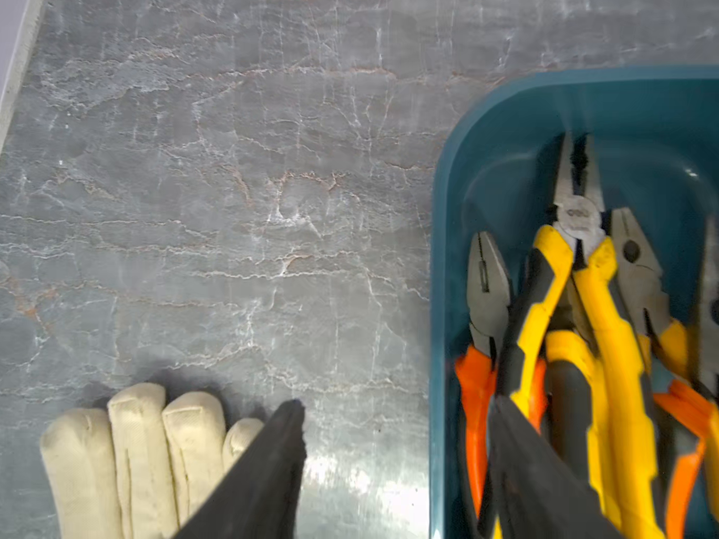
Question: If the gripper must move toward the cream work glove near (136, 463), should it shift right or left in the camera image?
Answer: Left.

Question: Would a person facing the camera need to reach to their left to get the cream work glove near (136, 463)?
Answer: No.

